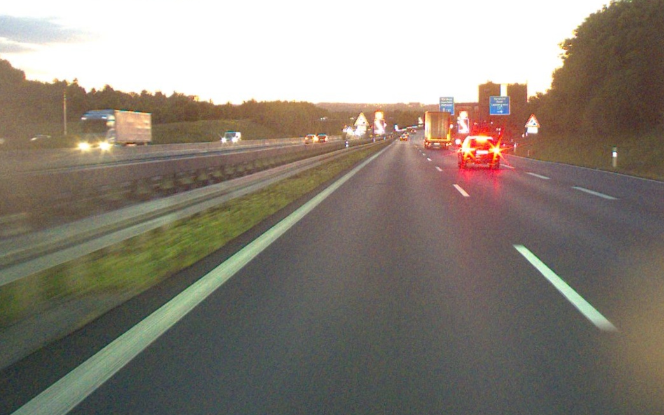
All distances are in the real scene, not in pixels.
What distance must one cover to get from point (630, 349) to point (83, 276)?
18.5ft

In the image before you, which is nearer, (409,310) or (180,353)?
(180,353)

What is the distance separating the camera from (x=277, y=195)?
24582mm

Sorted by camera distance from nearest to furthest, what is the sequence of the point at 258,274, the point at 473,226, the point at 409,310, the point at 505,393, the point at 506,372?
1. the point at 505,393
2. the point at 506,372
3. the point at 409,310
4. the point at 258,274
5. the point at 473,226

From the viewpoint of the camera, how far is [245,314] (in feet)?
29.5

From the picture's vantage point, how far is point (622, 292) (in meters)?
10.0

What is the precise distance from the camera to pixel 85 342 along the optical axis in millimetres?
7752

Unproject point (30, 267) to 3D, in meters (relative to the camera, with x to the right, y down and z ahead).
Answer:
(-2.27, 0.42, 8.08)

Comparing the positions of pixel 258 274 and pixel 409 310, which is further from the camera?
pixel 258 274

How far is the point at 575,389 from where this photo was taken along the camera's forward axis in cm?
618

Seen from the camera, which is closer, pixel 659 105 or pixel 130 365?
pixel 130 365

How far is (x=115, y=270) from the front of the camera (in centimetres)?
1097

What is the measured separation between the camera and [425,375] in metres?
6.63

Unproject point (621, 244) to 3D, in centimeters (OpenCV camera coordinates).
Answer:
(414, 51, 1446)

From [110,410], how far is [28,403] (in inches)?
21.2

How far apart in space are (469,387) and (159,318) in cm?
330

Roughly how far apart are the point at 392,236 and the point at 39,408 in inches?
398

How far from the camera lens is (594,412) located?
5.72 metres

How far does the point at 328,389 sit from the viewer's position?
6337 millimetres

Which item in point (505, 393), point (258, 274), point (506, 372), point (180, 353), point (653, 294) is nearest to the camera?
point (505, 393)

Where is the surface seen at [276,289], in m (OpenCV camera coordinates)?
(-0.55, 0.78, 10.48)

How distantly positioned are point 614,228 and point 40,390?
1229cm

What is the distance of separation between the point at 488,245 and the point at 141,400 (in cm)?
893
